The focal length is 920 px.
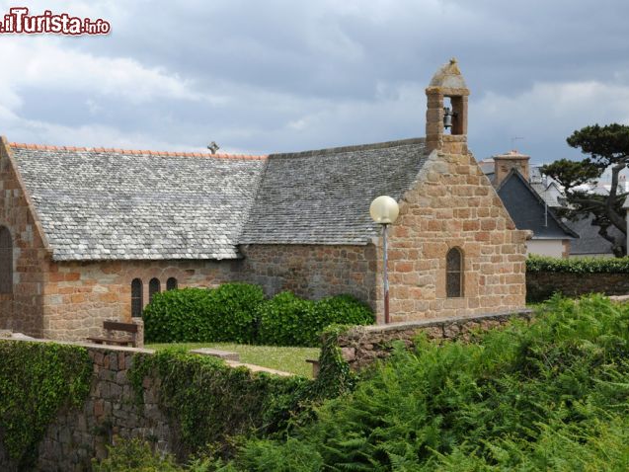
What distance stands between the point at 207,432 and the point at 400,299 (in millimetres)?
10110

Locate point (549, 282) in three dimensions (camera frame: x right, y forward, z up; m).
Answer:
(8.45, 33.09, -1.69)

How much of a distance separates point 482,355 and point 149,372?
5.66 m

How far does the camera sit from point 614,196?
47380mm

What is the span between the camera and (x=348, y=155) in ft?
89.2

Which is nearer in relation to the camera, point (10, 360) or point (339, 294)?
point (10, 360)

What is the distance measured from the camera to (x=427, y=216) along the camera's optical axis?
23.2 metres

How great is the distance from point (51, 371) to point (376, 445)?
8.35 metres

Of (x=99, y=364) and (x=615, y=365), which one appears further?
(x=99, y=364)

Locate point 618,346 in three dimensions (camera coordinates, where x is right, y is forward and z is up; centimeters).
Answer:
(353, 1067, -128)

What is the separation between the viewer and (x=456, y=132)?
78.6 ft

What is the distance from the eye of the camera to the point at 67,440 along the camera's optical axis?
1625 cm

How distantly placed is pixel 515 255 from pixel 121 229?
1068 cm

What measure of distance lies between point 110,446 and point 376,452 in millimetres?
5794

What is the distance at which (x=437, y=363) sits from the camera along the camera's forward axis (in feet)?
36.3

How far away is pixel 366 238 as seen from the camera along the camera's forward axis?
2250 centimetres

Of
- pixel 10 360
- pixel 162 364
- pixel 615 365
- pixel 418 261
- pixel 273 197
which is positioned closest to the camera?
pixel 615 365

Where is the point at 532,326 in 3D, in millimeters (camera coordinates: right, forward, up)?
(2790, 11763, -1155)

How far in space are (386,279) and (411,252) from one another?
3965mm

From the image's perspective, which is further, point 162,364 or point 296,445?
point 162,364

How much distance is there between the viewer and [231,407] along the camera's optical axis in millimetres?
13083

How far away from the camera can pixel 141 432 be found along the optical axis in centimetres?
1455

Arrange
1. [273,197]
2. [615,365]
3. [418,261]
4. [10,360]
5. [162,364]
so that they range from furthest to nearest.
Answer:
1. [273,197]
2. [418,261]
3. [10,360]
4. [162,364]
5. [615,365]
